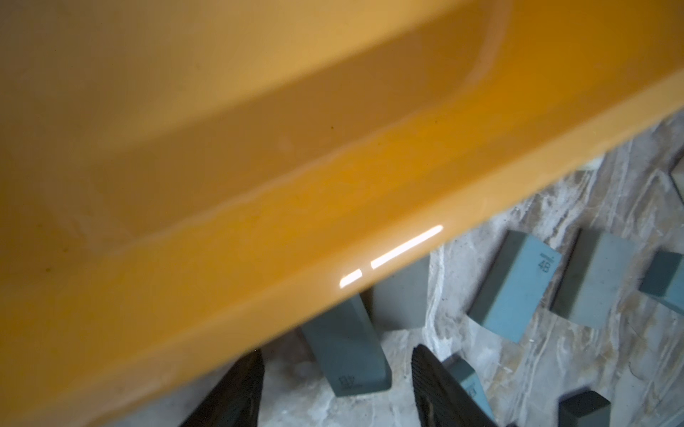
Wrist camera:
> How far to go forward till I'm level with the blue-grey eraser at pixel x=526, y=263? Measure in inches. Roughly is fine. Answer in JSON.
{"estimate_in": 1}
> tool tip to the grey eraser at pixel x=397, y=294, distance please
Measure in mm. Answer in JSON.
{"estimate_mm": 33}
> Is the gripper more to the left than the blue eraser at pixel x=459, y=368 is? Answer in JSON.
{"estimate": true}
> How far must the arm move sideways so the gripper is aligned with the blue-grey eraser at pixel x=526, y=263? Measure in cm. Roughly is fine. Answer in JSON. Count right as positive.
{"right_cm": 8}
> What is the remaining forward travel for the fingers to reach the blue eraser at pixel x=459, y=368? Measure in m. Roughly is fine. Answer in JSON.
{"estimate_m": 0.01}
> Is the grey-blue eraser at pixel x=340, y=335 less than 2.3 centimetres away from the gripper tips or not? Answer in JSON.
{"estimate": true}
